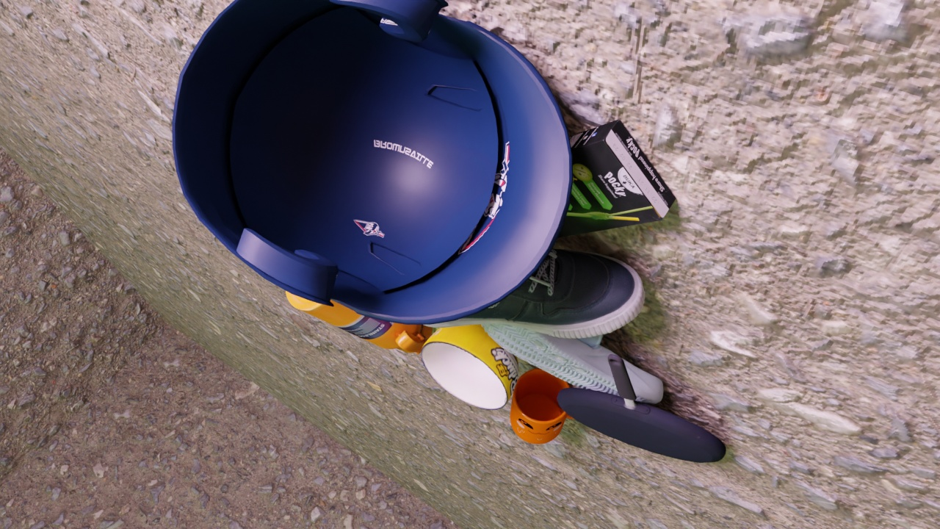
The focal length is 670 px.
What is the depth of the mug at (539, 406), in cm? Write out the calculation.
Edges: (538, 368), (538, 444)
True size across the view ≈ 10.4 cm
Size in the image = 444 - 368 = 76 px
Distance from the camera = focal length · true size / size in the image = 670 · 10.4 / 76 = 91.7 cm
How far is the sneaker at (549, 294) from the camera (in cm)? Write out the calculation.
Edges: (430, 325), (643, 291)
True size across the view ≈ 19.7 cm
Size in the image = √((643 - 430)² + (325 - 291)²) = 216 px
Distance from the camera = focal length · true size / size in the image = 670 · 19.7 / 216 = 61.1 cm
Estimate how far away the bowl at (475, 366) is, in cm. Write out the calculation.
Edges: (434, 331), (508, 400)
True size across the view ≈ 12.0 cm
Size in the image = √((508 - 434)² + (400 - 331)²) = 101 px
Distance from the camera = focal length · true size / size in the image = 670 · 12.0 / 101 = 79.6 cm
